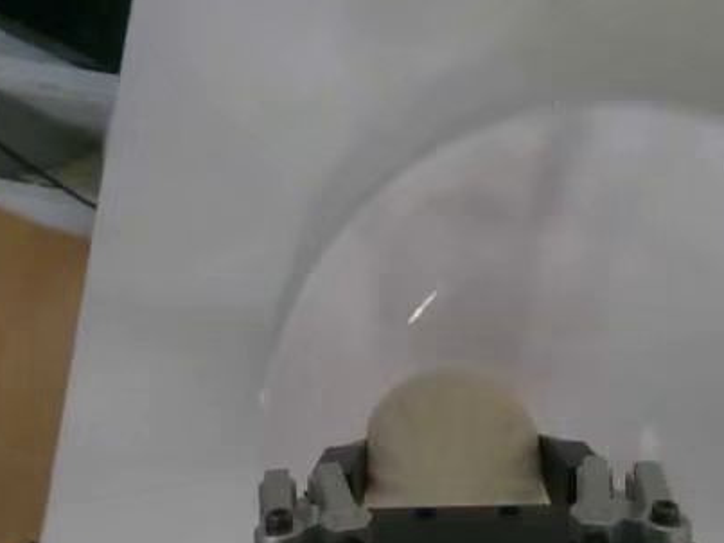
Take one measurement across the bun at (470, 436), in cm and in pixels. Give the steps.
True size: about 6.7 cm
Opposite edges: (366, 438), (538, 435)
Size in pixels = sqrt((538 - 366)^2 + (438 - 435)^2) = 172 px
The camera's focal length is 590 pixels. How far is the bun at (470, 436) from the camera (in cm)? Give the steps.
Distance from the camera = focal length * true size / size in pixels = 590 * 6.7 / 172 = 23.0 cm
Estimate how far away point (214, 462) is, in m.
0.292
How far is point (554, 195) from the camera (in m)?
0.270
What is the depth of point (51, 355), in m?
1.069
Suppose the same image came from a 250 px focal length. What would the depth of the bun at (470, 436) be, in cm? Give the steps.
Distance from the camera = focal length * true size / size in pixels = 250 * 6.7 / 172 = 9.7 cm
